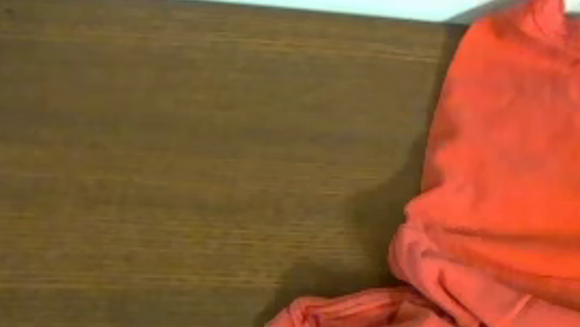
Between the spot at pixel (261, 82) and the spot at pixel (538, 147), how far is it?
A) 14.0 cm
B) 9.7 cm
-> A
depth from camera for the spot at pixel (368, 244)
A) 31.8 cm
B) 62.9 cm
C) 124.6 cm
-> A
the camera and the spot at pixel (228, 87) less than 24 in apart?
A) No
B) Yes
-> B
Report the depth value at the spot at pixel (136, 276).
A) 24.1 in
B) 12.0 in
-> B
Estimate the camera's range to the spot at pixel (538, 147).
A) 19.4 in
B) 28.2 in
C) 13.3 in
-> C
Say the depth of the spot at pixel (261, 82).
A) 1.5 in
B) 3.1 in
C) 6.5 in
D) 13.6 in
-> D
